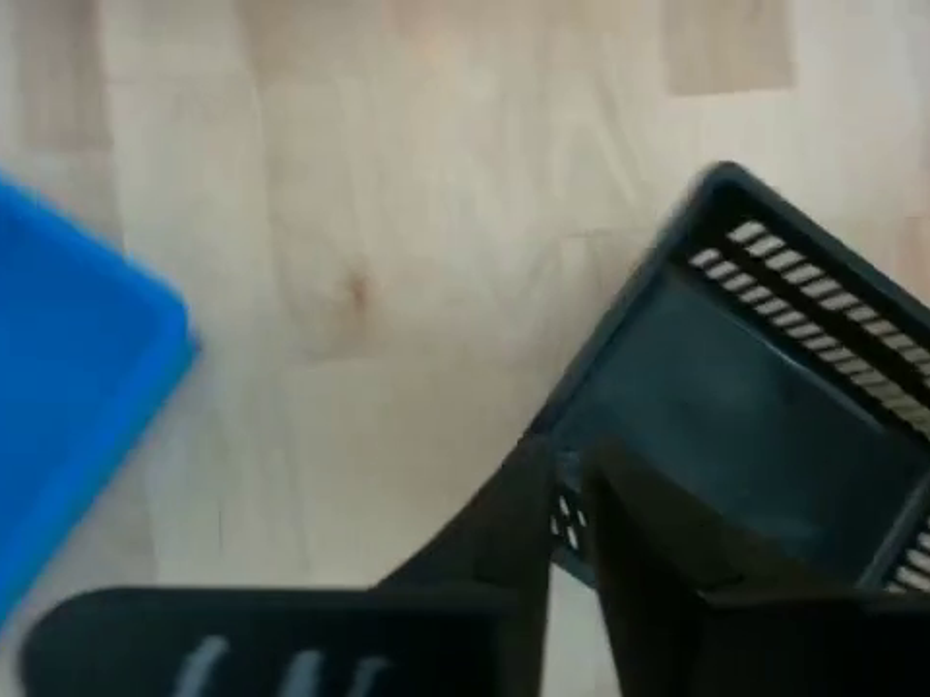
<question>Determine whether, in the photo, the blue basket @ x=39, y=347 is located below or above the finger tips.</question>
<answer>above</answer>
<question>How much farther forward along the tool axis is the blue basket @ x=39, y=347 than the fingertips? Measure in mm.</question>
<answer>85</answer>
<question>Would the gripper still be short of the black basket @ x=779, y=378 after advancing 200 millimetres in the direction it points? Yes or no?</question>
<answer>no</answer>
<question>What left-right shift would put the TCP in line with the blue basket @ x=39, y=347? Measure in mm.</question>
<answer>left by 155</answer>
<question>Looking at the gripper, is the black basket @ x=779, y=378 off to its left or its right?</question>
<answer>right</answer>
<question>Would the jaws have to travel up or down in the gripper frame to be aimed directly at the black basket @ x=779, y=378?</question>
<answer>down</answer>
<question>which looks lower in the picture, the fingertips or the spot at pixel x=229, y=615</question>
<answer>the spot at pixel x=229, y=615</answer>
